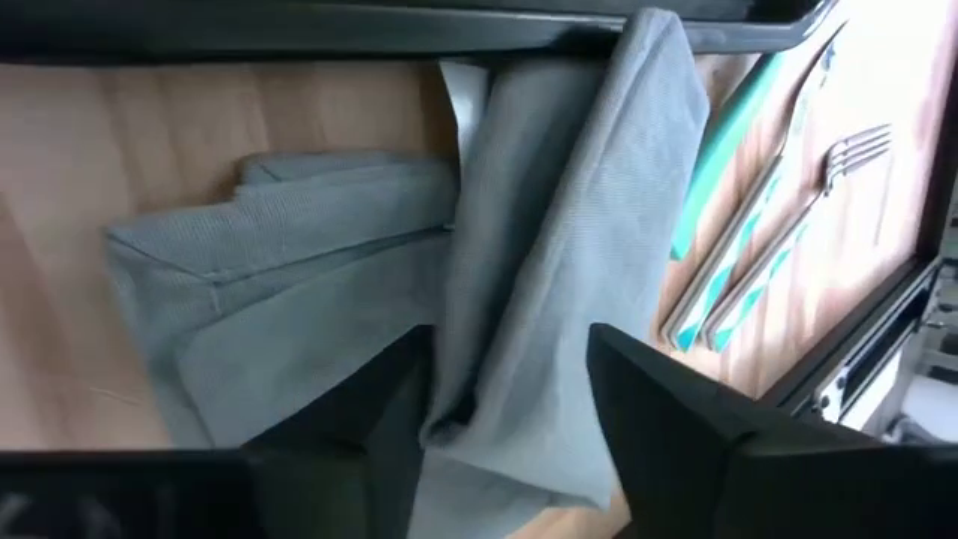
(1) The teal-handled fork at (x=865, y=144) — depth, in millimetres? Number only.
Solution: 366
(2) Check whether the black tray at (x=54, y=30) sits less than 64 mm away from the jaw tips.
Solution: no
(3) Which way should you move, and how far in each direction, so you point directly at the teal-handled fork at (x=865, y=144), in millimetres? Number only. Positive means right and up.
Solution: +284, +17
